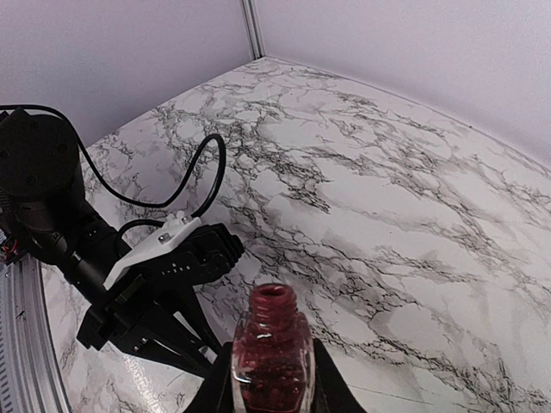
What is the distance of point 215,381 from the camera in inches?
2.66

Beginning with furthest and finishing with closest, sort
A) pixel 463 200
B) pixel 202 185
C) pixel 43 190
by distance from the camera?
pixel 202 185, pixel 463 200, pixel 43 190

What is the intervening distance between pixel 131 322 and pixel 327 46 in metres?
0.695

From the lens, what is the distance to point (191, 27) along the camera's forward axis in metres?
0.692

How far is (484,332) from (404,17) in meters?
0.529

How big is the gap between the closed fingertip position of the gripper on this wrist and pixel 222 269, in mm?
67

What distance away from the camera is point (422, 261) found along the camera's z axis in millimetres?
285

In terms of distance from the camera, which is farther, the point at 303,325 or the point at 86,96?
the point at 86,96

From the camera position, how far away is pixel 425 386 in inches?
7.83

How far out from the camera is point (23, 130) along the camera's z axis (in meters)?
0.133

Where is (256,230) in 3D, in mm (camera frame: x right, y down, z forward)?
(-15, 32, 358)

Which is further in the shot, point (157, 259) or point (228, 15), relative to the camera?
point (228, 15)

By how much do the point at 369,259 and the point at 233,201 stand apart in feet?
0.632

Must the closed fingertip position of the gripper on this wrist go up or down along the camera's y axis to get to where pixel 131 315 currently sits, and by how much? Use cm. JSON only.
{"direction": "down", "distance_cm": 2.1}

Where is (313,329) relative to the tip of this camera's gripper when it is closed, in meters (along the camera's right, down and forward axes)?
(0.042, 0.067, 0.167)

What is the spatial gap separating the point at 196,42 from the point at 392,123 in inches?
22.51

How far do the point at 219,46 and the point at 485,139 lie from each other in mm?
718

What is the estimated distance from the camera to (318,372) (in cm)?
7.1

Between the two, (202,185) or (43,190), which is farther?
(202,185)

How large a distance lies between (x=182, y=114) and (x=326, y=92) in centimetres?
31.8

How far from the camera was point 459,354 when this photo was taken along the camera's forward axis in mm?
210

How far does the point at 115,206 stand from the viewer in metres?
0.439

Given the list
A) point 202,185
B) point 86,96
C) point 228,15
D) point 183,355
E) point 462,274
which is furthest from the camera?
point 228,15

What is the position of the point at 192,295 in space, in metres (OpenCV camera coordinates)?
(-0.059, 0.071, 0.218)

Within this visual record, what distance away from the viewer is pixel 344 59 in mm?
622

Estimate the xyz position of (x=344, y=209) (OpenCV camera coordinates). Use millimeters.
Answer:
(94, 7, 356)

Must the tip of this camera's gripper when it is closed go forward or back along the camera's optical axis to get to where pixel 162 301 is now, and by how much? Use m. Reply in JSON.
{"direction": "forward", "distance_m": 0.107}
